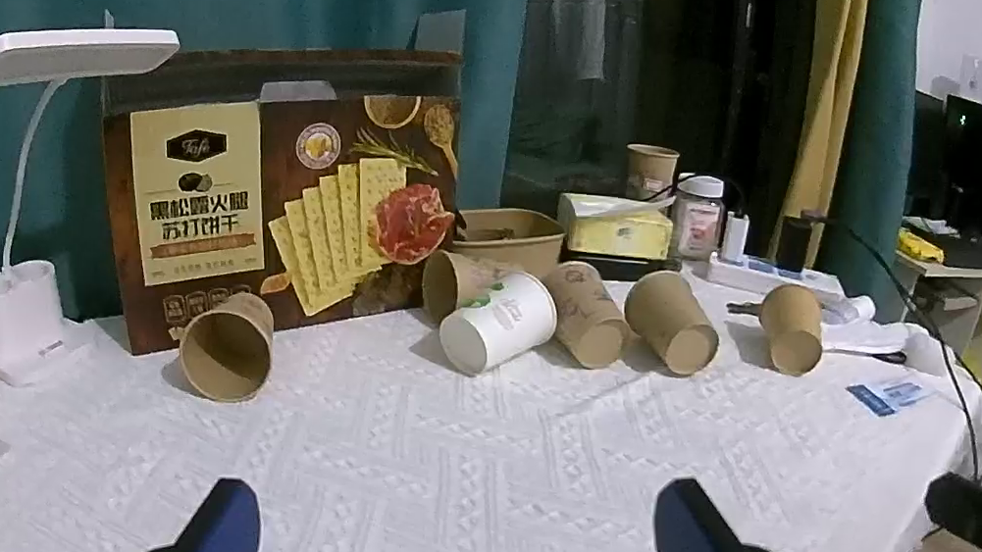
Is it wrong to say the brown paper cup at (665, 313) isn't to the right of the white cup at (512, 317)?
Yes.
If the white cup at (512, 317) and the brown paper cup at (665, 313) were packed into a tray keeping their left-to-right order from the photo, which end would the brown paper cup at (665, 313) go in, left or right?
Right.
